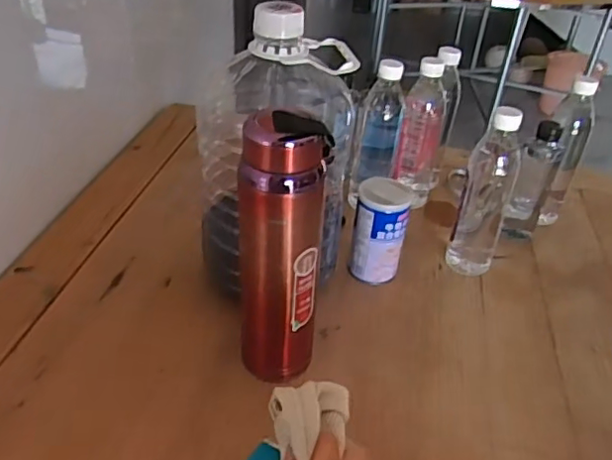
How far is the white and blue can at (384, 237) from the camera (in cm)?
75.1
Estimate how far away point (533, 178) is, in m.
0.800
